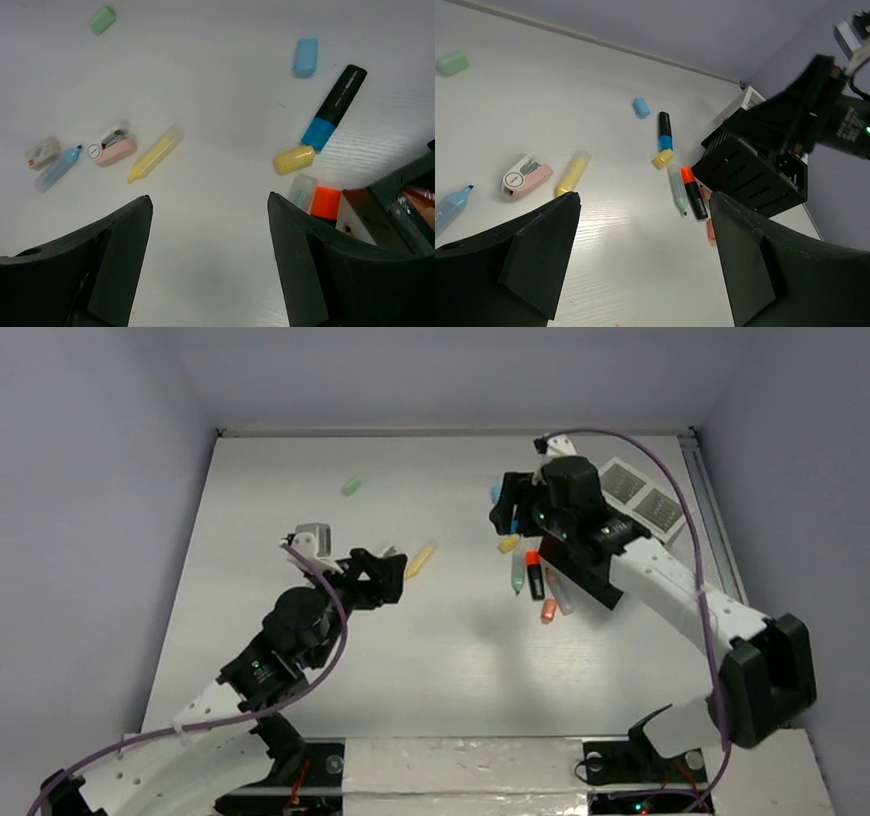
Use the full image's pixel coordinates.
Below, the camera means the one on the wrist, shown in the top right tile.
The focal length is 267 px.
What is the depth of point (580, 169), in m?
0.411
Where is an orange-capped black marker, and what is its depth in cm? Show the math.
Location: (693, 194)
Opposite edges: (684, 167), (703, 219)
Span in the image = √((703 - 684)² + (219 - 167)²) = 55 px
Actual span ≈ 10.8 cm
Depth = focal length · actual span / span in the image = 267 · 10.8 / 55 = 52.4 cm
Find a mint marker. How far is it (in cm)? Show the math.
Location: (677, 191)
Opposite edges: (672, 164), (684, 215)
Span in the image = √((684 - 672)² + (215 - 164)²) = 52 px
Actual span ≈ 10.3 cm
Depth = focal length · actual span / span in the image = 267 · 10.3 / 52 = 52.9 cm
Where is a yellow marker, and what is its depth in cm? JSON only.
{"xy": [572, 173], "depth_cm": 39.9}
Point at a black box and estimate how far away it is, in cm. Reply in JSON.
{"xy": [751, 170], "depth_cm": 48.6}
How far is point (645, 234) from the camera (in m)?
0.424
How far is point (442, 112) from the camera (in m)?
0.356
